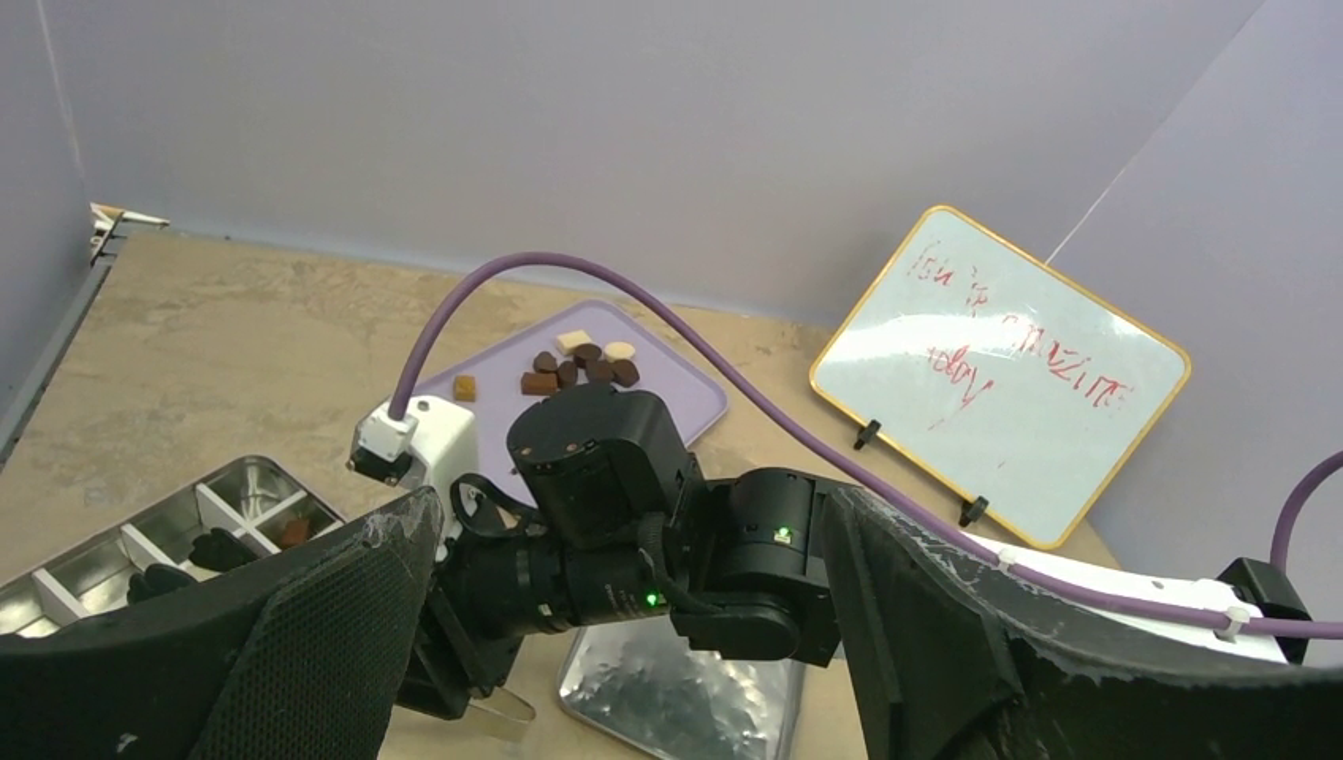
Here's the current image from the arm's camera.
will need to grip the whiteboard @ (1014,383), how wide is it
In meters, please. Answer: about 0.347 metres
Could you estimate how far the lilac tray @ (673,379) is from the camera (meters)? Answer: about 0.788 metres
